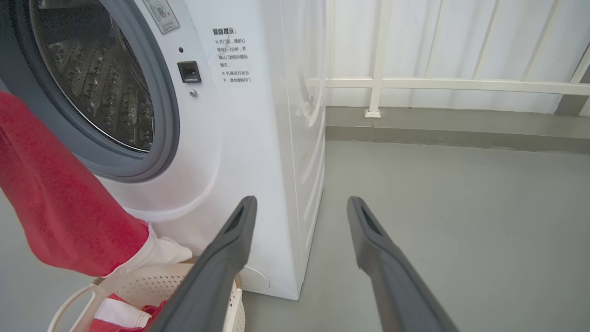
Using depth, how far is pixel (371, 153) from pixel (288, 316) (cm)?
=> 81.1 centimeters
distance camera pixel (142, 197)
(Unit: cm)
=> 42.3 centimeters
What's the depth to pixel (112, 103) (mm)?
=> 652 millimeters
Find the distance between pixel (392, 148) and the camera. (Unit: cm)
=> 110.3 centimeters
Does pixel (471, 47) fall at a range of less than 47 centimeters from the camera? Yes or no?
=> No
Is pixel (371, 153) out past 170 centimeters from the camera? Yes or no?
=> No
